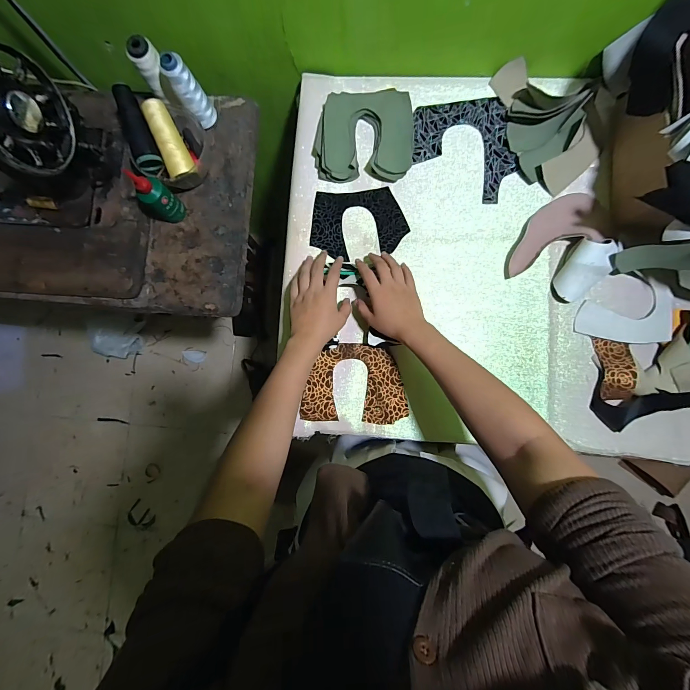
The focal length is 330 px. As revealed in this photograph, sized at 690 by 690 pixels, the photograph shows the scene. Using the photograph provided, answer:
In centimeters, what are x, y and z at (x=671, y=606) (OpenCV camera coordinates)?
(18.3, 14.6, 18.2)

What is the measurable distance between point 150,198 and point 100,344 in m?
0.881

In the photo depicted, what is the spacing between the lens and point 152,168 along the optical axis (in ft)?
1.710

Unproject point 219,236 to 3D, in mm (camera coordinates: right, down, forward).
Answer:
(-216, -186, 559)

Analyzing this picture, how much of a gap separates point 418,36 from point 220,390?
3.891 feet

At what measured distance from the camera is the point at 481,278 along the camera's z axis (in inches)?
20.73

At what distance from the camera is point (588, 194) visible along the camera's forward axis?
515mm

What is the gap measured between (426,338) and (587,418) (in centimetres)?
30.0

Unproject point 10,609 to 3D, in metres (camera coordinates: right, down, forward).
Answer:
(-1.256, 0.995, 1.224)

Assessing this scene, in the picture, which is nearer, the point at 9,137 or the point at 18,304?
the point at 9,137

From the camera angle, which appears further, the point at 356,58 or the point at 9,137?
the point at 356,58

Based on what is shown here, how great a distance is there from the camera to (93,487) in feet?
4.144

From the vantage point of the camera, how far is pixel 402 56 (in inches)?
20.61

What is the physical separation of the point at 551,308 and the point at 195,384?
1.208 meters

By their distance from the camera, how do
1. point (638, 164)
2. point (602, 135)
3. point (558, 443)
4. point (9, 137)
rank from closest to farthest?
point (558, 443), point (9, 137), point (638, 164), point (602, 135)

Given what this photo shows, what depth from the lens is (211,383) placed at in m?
1.280

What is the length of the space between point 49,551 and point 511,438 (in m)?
1.739

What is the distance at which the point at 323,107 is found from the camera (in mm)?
531

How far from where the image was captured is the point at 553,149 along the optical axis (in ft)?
1.689

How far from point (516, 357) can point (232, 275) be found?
1.600 ft

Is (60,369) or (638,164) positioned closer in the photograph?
(638,164)

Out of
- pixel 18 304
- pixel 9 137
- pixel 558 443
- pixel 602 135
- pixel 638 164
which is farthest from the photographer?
pixel 18 304

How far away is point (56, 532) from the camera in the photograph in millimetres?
1262
